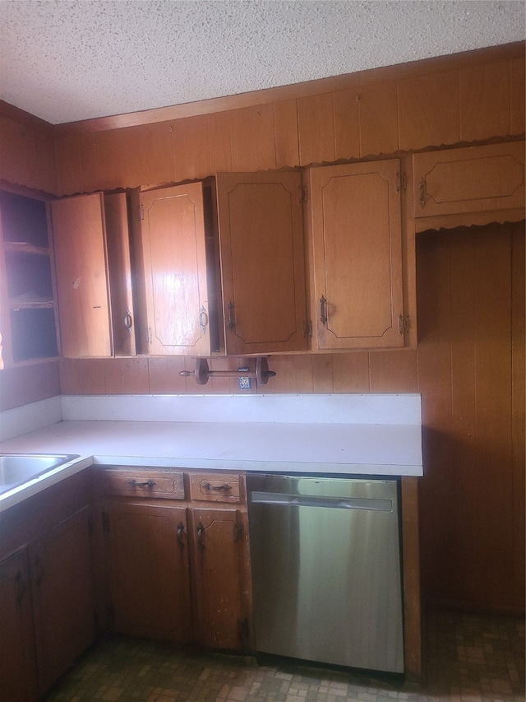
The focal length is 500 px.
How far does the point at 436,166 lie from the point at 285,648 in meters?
2.02

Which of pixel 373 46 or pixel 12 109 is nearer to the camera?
pixel 373 46

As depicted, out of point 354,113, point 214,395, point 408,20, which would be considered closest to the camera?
point 408,20

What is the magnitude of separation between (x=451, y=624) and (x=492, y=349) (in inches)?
49.9

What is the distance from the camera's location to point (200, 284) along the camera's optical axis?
2244 mm

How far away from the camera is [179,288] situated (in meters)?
2.29

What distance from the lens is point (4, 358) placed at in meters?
2.18

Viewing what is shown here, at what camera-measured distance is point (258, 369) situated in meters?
2.41

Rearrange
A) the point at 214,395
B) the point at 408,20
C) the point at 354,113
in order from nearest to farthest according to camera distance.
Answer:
1. the point at 408,20
2. the point at 354,113
3. the point at 214,395

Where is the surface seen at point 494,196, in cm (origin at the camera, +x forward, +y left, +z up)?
(193, -89, 60)

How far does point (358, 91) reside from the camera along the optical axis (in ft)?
6.81

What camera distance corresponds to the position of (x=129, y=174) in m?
2.39

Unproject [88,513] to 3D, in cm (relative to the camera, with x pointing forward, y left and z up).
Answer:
(218, 76, -71)

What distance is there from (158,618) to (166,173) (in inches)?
78.1

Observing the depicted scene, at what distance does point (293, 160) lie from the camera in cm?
216

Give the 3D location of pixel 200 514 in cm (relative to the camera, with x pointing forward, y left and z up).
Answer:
(207, 26, -68)

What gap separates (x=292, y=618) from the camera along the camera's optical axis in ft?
6.56

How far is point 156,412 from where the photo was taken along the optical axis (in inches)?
107

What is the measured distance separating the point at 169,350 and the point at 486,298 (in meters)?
1.46

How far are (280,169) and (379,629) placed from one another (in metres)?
1.90

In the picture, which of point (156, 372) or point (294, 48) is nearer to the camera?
point (294, 48)

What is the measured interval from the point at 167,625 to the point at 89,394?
4.20ft

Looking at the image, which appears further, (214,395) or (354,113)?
(214,395)
